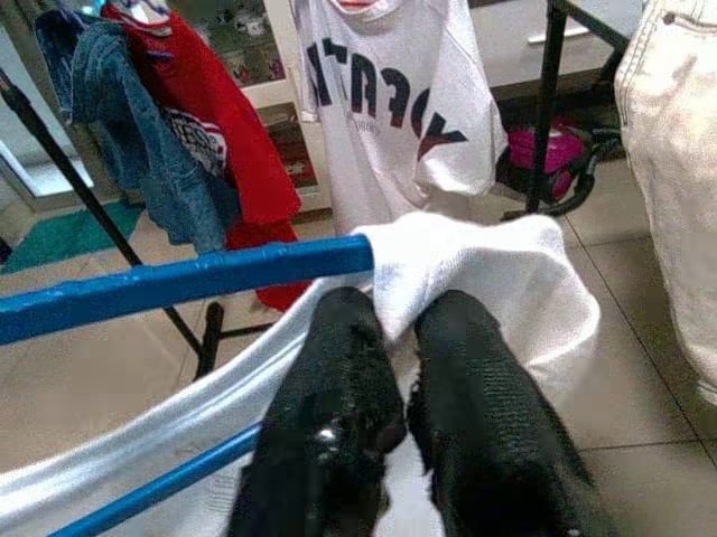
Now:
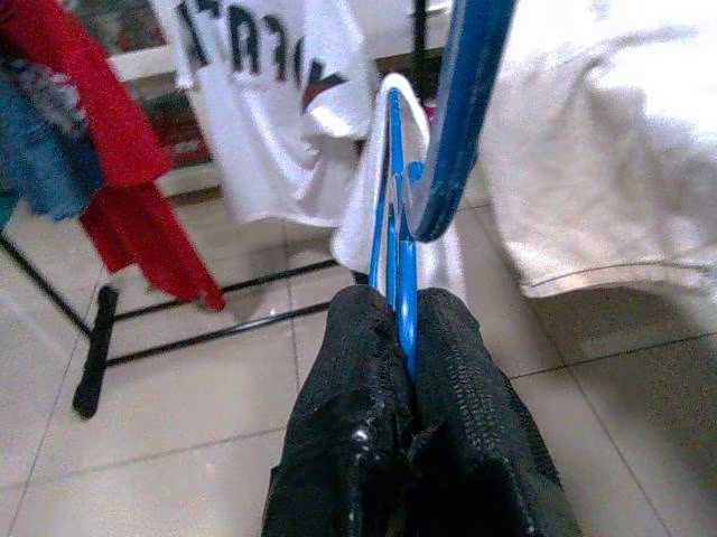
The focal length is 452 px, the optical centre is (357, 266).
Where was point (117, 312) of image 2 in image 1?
[223, 328]
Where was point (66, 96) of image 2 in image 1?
[212, 140]
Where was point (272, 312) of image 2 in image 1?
hidden
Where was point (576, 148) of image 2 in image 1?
out of view
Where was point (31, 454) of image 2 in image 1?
hidden
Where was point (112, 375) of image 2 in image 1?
hidden
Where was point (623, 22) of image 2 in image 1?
out of view
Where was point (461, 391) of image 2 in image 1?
on the gripper
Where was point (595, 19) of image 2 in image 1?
out of view
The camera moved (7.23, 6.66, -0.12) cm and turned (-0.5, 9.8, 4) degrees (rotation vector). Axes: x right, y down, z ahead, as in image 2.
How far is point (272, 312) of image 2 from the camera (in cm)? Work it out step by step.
Match in image 1: hidden, so can't triangulate
Depth by eye ≈ 113.1 cm
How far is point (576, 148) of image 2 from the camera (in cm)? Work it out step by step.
Match in image 1: out of view, so can't triangulate
Depth by eye ≈ 32.9 cm
